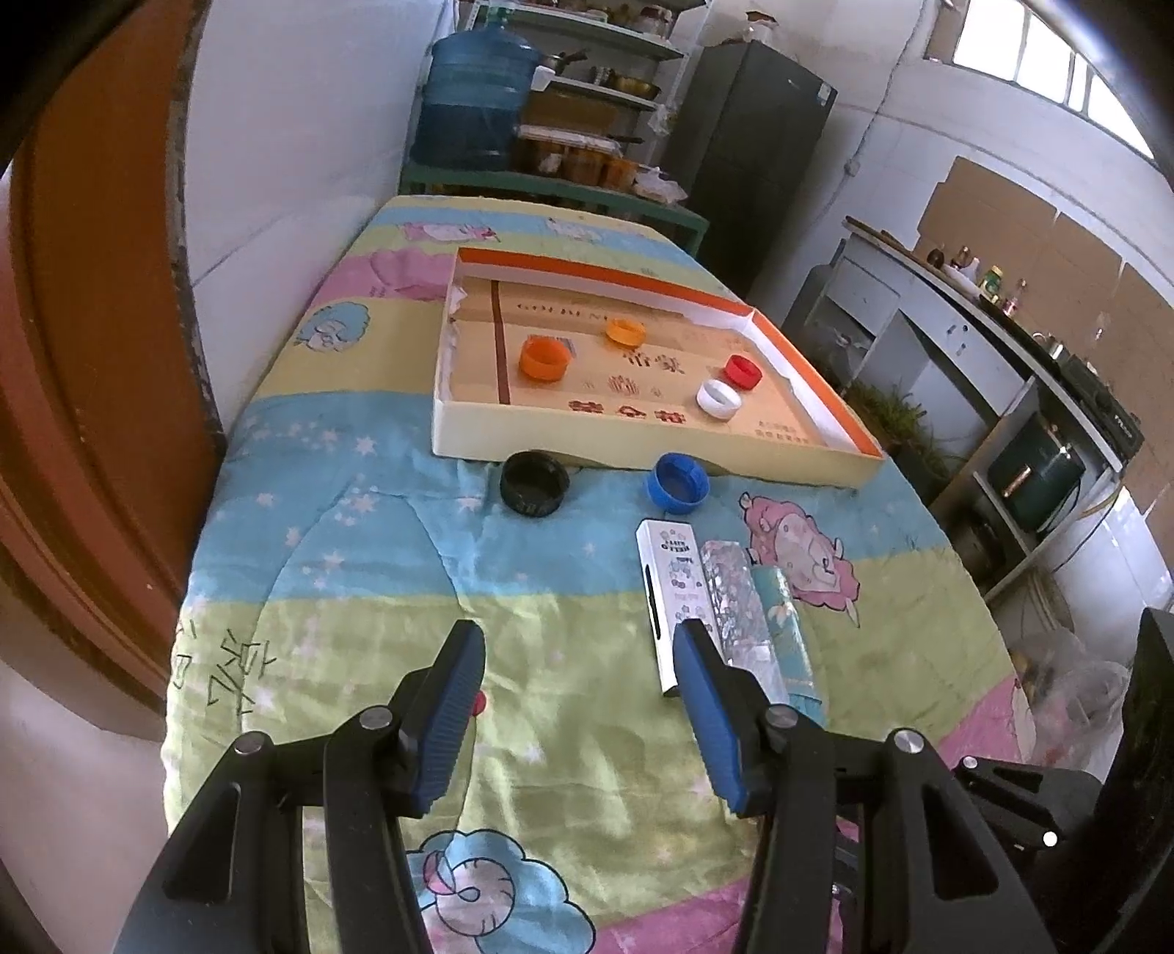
### Turn this picture upside down. Is the black cap seen at (536, 481) then on the right or left of the red cap seen at (743, 372)?
right

### Suppose the black cap seen at (536, 481) stays put and the red cap seen at (743, 372) is blown toward it. Would the red cap seen at (743, 372) drift to the right in the photo?
no

### Suppose a laser rangefinder on the camera measures both. Which reflection returns later, the red cap seen at (743, 372) or the black cap seen at (536, 481)?
the red cap

### If this photo were converted to a disparity image with closer points shown lighter, which would be darker, the red cap seen at (743, 372) or the black cap seen at (536, 481)?
the red cap

